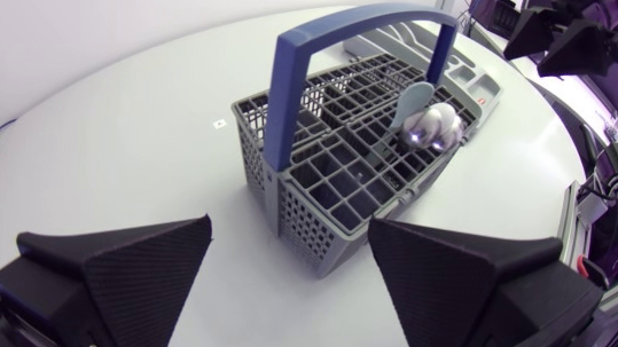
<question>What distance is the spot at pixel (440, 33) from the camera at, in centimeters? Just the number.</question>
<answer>21.6</answer>
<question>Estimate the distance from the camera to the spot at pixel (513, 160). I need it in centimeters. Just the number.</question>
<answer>38.7</answer>
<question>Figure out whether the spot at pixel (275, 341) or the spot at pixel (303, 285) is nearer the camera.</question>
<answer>spot at pixel (275, 341)</answer>
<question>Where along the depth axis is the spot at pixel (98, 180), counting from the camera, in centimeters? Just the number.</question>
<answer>27.4</answer>
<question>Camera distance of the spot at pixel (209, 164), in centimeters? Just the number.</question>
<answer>31.5</answer>
